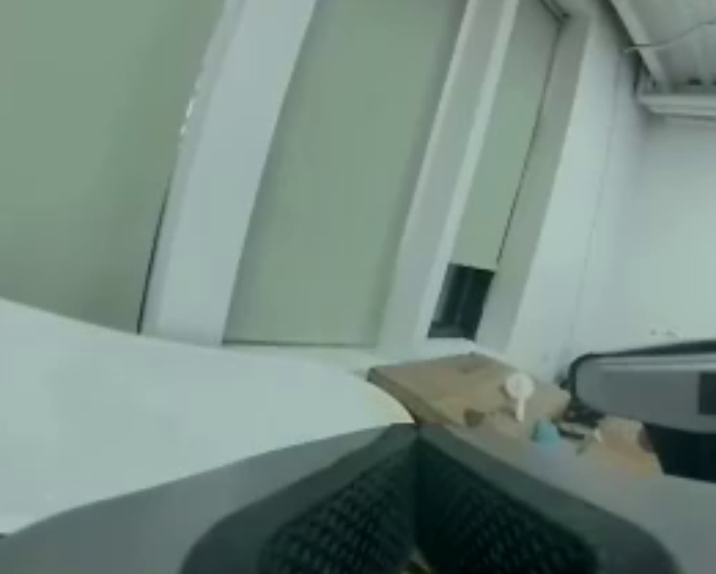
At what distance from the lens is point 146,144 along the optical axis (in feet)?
3.637

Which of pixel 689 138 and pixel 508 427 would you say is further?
pixel 689 138

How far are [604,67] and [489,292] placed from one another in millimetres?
1717

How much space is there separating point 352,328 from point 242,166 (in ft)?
3.087

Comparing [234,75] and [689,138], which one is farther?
[689,138]

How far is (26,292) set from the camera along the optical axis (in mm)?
1058

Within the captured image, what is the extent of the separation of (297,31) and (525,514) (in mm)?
1329

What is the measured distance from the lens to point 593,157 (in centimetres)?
239.3

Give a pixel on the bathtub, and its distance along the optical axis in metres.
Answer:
[53, 405], 0.875 metres

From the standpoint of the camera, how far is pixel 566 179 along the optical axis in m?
2.238

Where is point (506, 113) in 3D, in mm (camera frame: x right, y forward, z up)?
(819, 2065, 954)

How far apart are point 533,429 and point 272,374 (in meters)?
0.815

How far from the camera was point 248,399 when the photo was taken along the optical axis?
3.702 feet

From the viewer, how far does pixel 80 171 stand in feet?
3.407

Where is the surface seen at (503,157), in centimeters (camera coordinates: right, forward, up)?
(82.2, 216.8, 72.3)

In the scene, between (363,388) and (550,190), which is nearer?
(363,388)

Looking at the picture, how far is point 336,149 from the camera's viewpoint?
59.91 inches

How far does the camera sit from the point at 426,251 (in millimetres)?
1773
